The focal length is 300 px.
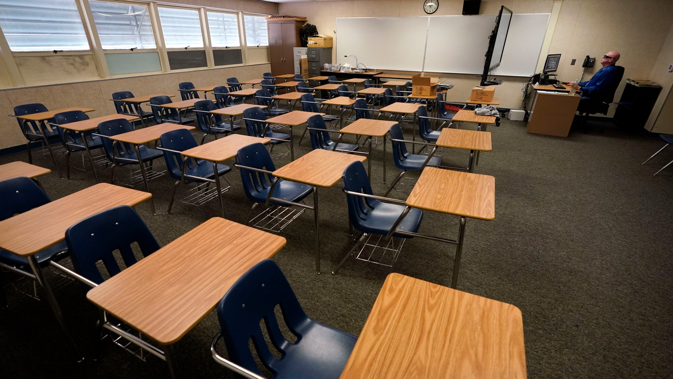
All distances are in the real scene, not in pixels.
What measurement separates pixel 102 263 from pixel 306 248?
5.85 feet

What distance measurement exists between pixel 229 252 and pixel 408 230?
4.11ft

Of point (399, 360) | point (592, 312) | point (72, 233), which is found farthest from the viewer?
point (592, 312)

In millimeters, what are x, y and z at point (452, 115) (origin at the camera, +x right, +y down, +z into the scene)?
(2198, -1410, 5758)

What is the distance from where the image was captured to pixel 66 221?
170 cm

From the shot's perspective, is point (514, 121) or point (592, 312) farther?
point (514, 121)

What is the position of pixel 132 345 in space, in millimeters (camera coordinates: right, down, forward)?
(-1254, 959, 1861)

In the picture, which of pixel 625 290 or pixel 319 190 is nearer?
pixel 625 290

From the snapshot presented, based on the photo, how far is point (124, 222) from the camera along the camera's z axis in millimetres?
1633

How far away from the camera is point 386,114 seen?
7.29 m

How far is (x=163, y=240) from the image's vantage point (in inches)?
113

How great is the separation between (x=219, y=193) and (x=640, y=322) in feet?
11.1

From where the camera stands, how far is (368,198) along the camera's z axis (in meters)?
2.60

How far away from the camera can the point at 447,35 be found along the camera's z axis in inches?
322

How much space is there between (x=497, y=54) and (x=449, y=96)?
232 centimetres

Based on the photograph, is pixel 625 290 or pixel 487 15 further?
pixel 487 15

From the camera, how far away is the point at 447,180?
2.22 meters

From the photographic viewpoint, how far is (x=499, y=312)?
1117mm

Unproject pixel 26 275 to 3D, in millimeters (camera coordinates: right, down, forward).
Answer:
(-1653, 460, 1619)

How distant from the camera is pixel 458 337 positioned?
103 cm

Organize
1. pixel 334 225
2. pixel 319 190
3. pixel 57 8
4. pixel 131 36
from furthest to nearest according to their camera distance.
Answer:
pixel 131 36 → pixel 57 8 → pixel 319 190 → pixel 334 225

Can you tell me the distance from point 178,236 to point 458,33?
837 centimetres

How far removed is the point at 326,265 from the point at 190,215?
1.71 metres
